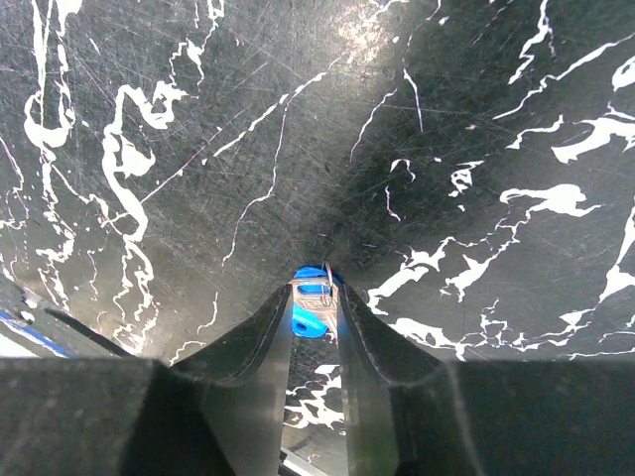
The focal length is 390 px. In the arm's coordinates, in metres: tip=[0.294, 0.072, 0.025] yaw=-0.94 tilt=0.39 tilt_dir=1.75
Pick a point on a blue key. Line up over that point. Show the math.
Blue key: pixel (310, 319)
Spot straight below the gripper: (323, 274)
Offset right in the image: about -0.007 m
Offset up in the image: about -0.032 m
Image right, in the arm's axes = (cos(yaw), sin(yaw)) = (cos(-0.94), sin(-0.94)) = (0.590, -0.808)
Image up, in the arm's axes = (-sin(yaw), cos(yaw)) = (0.808, 0.590)
Move = offset right * image right + offset up * image up = -0.007 * (0.590, -0.808) + (-0.032) * (0.808, 0.590) = (-0.030, -0.013) m
Target = tip + move = (0.294, 0.072) + (-0.030, -0.013) = (0.264, 0.059) m
Distance to move = sqrt((-0.030)^2 + (-0.013)^2) = 0.033 m
Lined up before moving (within 0.02 m)? 0.033 >= 0.02, so no
